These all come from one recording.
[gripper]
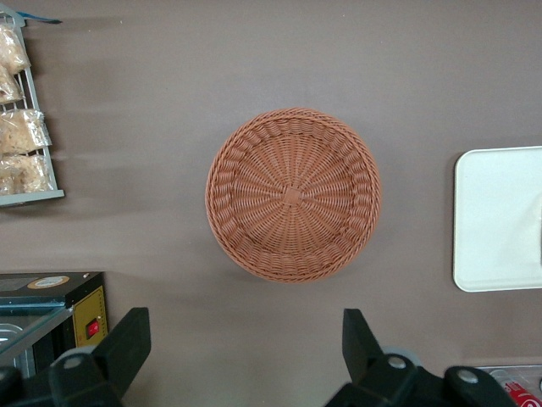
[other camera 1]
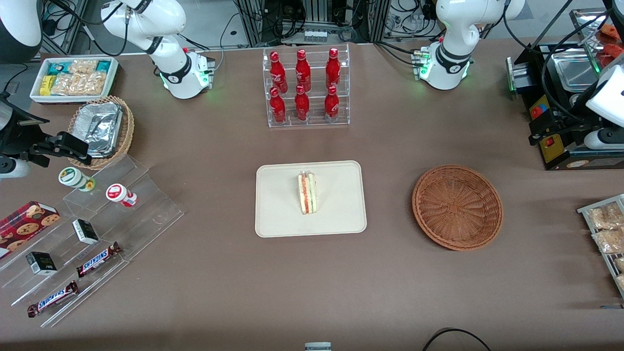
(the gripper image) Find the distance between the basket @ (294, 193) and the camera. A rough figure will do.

It's roughly 0.59 m from the lens.

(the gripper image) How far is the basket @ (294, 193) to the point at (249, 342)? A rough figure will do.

Straight line: 0.30 m.

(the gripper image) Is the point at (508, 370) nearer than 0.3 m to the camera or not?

no

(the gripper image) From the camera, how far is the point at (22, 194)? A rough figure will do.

Roughly 0.54 m from the viewpoint.

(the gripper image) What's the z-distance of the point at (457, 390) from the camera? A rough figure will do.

The camera is 0.09 m from the point at (457, 390).

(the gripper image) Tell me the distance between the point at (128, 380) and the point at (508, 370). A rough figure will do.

My estimate is 0.77 m.

